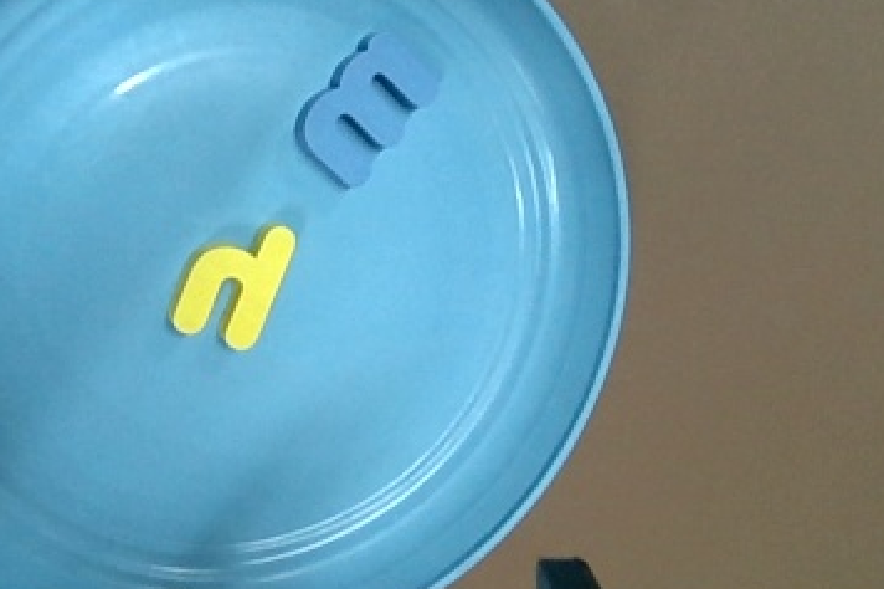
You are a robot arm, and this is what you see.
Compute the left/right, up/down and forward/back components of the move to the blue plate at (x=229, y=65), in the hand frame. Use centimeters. 1.1 to the left / 9.0 up / 8.5 forward
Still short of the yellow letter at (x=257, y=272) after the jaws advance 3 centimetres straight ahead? yep
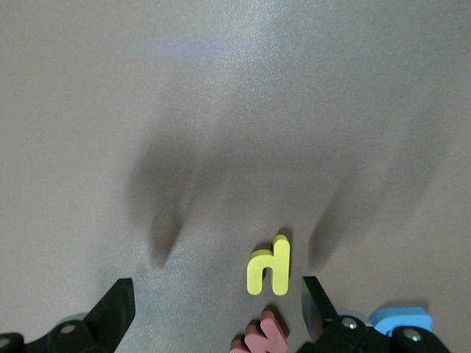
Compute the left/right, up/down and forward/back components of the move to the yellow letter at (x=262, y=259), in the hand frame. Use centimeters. 2.5 to the right / 1.6 up / 0.6 back
